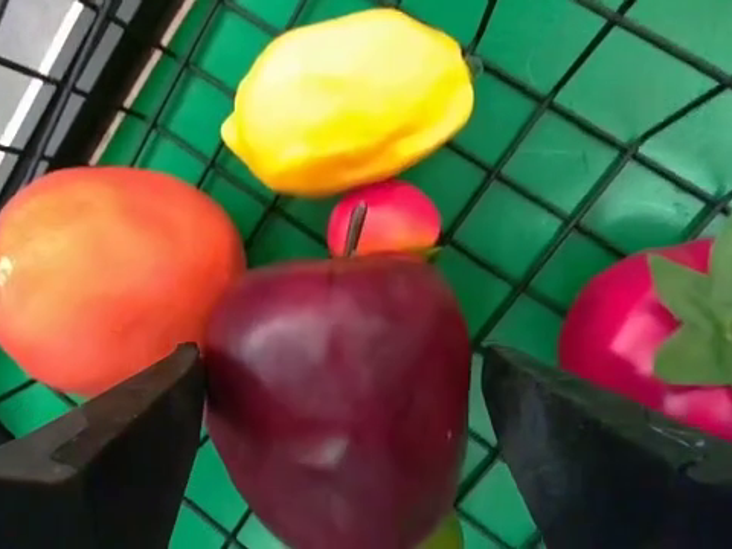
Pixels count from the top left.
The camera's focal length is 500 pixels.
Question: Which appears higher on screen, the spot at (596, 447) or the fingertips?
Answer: the fingertips

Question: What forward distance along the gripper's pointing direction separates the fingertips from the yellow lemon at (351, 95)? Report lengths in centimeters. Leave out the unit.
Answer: 3.2

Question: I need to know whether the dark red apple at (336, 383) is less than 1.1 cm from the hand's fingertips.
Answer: no

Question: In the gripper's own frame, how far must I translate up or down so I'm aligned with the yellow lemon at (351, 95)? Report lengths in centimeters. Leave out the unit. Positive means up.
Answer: 5.6

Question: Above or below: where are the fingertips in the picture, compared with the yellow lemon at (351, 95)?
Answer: below

